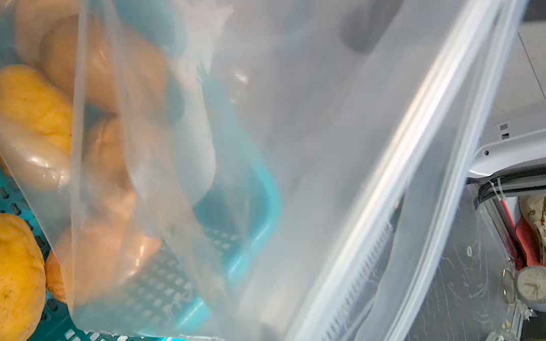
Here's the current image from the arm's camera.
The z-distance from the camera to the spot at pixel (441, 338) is 619 mm.
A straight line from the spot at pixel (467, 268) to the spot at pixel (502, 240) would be 207 mm long.
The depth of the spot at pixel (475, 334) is 694 mm.
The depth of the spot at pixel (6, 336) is 211 mm.
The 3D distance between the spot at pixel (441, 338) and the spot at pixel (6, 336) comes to 637 mm.
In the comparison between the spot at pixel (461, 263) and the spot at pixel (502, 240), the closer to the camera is the spot at pixel (461, 263).
